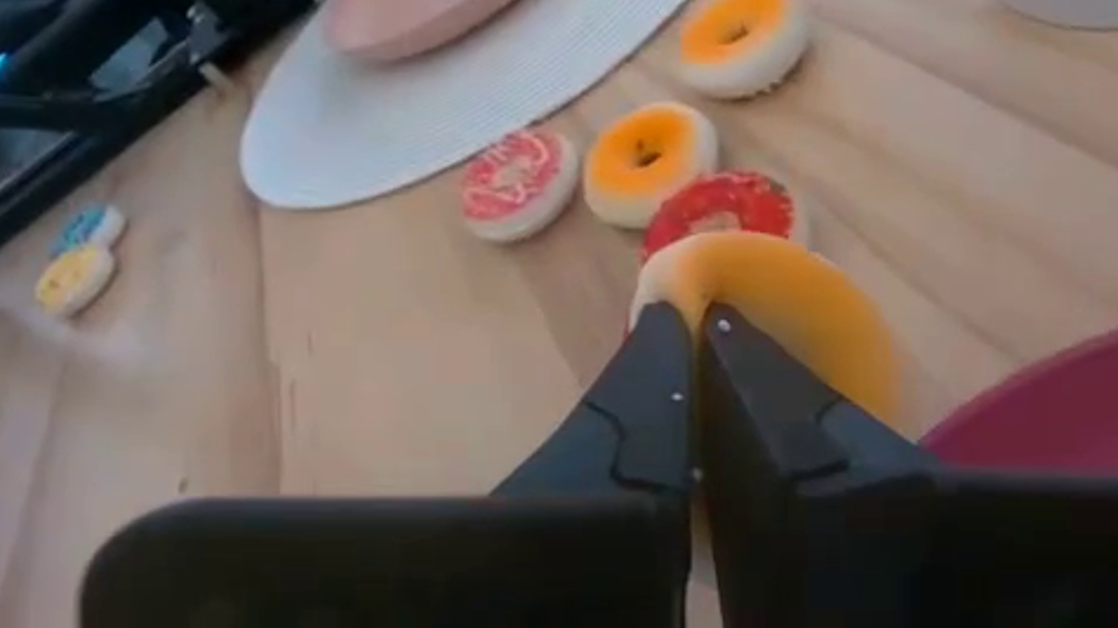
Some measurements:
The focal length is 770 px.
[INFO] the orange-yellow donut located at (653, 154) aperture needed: 4.6 cm
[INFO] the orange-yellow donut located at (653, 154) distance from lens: 26.0 cm
